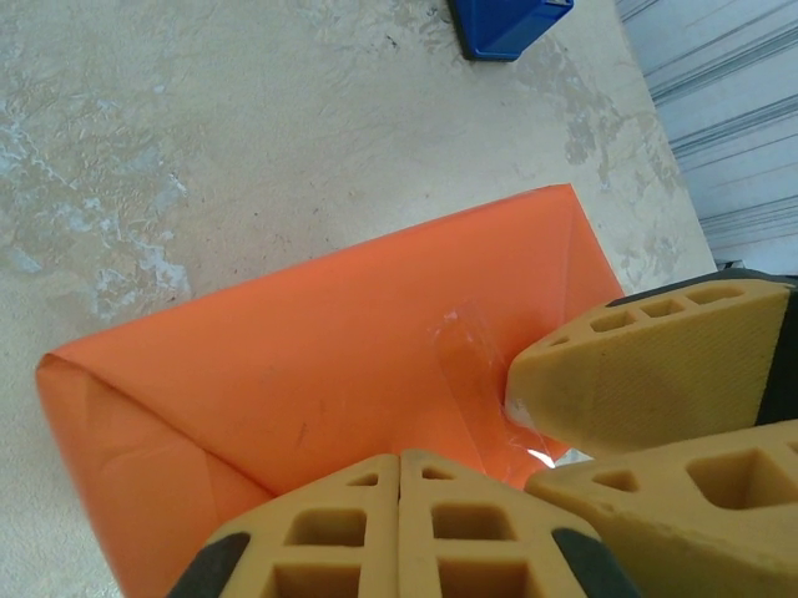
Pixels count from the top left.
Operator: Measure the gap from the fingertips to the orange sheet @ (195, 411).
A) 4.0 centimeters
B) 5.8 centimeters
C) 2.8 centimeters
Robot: A)
